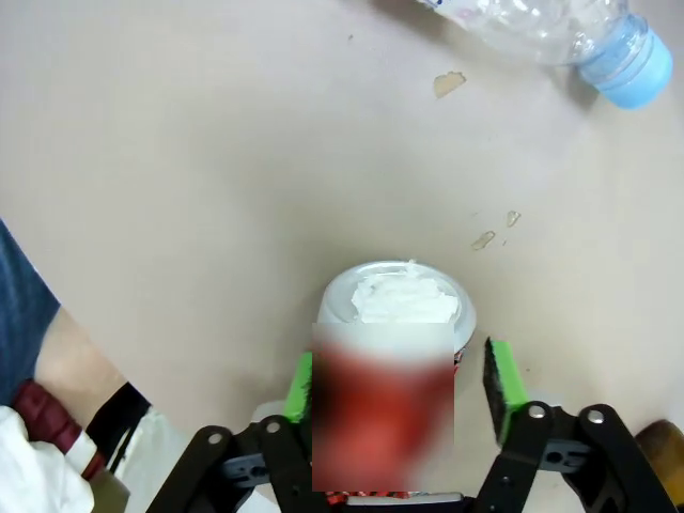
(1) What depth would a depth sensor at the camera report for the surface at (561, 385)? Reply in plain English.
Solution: About 21.4 cm from the camera.
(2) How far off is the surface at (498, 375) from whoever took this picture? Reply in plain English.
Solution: The surface at (498, 375) sits about 12.5 cm away.
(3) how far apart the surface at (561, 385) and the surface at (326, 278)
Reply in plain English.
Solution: Straight line: 17.9 cm.
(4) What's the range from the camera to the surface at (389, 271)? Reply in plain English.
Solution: Close to 13.8 cm.
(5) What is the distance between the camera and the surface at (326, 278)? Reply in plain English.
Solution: Roughly 15.1 cm.
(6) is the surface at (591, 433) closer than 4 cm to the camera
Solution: Nope.
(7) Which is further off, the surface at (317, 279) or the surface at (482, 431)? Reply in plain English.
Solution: The surface at (482, 431) sits farther back.
